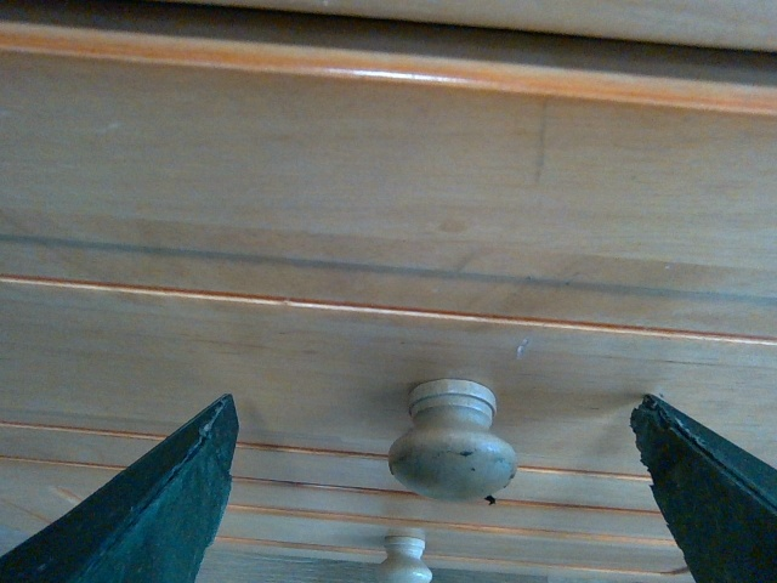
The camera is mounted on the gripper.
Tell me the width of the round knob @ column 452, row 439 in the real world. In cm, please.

2.1

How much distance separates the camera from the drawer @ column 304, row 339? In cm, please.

8.7

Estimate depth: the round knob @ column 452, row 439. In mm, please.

87

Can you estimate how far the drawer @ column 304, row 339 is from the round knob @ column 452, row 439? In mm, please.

32

